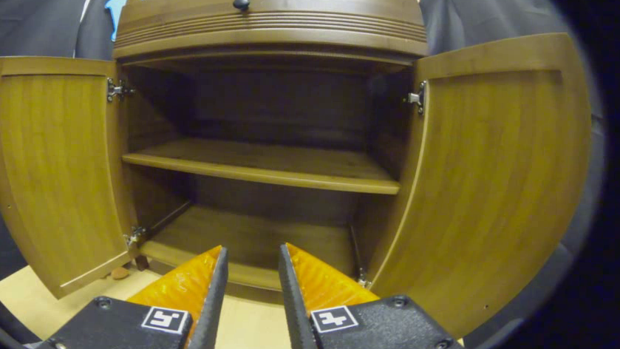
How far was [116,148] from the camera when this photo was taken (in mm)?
334

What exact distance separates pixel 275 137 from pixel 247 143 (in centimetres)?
7.9

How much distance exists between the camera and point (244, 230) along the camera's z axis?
632mm

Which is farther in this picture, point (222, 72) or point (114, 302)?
point (222, 72)

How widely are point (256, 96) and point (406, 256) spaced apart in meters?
0.529

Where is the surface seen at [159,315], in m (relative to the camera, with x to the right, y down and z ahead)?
(-0.049, 0.061, 0.059)

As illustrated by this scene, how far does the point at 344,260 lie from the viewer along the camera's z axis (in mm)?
548

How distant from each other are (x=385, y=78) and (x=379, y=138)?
5.90 inches

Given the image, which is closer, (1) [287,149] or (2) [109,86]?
(2) [109,86]

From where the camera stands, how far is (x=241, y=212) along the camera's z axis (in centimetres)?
71.9

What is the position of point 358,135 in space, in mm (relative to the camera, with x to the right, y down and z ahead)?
(129, -109, 595)

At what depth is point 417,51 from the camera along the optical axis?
10.75 inches

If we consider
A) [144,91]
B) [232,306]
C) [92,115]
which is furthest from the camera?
[232,306]

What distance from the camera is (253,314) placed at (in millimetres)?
453

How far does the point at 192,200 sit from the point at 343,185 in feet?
1.843

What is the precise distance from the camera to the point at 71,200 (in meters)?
0.246

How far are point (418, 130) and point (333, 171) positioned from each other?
0.561ft

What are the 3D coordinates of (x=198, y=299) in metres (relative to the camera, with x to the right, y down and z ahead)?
(-0.045, 0.065, 0.083)

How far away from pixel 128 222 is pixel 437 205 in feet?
1.916

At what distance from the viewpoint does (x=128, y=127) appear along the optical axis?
13.84 inches

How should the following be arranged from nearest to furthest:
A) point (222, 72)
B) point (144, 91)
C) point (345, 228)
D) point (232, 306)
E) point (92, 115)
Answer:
point (92, 115)
point (144, 91)
point (232, 306)
point (222, 72)
point (345, 228)

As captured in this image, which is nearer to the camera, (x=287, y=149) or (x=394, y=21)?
(x=394, y=21)

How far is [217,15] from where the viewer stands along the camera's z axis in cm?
25.9
